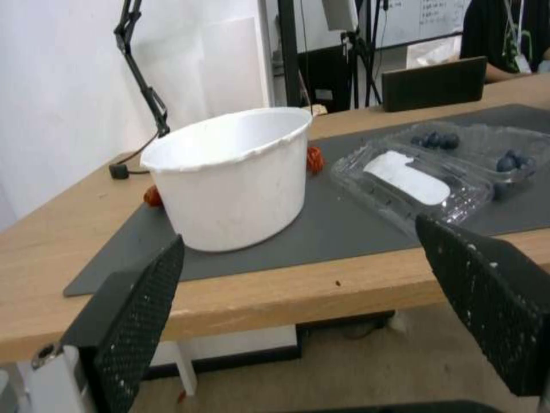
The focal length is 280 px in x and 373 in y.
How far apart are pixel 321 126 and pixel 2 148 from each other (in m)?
0.99

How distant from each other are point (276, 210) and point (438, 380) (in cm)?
99.3

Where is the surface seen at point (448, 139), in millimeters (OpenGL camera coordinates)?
(271, 81, -431)

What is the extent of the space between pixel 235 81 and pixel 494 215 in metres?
0.66

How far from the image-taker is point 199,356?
1.15 metres

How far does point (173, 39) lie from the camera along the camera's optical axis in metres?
0.78

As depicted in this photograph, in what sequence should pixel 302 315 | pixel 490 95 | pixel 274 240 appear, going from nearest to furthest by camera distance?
pixel 302 315, pixel 274 240, pixel 490 95

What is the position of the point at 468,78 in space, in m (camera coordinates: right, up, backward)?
(0.473, 0.238, -0.673)

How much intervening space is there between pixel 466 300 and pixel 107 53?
3.097 ft

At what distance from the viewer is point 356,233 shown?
0.32m

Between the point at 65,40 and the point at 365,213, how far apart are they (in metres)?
0.89

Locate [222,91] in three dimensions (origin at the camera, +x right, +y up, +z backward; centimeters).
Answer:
(-15.1, 25.2, -79.5)

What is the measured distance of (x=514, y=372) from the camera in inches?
2.76

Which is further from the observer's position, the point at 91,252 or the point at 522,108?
the point at 522,108

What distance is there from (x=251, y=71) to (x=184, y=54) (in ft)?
0.64

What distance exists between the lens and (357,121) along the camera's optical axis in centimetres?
72.0

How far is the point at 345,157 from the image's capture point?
0.48 meters

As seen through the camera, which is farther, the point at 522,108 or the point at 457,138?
the point at 522,108

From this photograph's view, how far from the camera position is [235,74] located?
2.554ft

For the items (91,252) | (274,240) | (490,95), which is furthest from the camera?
(490,95)

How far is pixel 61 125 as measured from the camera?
0.84m

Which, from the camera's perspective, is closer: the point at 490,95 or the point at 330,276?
the point at 330,276

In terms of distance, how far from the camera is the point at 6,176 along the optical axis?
0.87m
